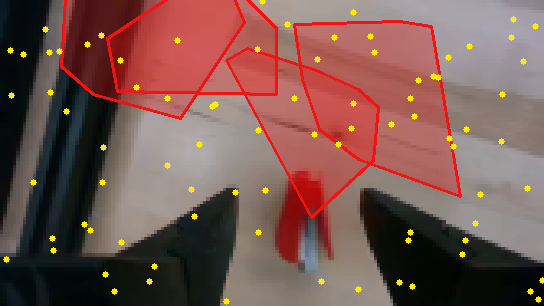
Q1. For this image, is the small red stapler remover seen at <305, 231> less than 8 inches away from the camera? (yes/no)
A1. Yes

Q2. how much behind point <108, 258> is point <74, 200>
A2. Approx. 4.4 inches

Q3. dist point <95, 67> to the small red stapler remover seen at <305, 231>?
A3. Approx. 5.2 inches

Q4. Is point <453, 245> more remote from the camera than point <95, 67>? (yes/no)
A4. No

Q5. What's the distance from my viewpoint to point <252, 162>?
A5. Approx. 5.5 inches

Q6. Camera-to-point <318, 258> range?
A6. Approx. 5.4 inches

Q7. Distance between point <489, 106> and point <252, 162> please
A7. Approx. 4.4 inches

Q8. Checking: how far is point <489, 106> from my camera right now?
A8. Approx. 4.8 inches

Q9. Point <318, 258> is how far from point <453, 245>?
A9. Approx. 3.3 inches

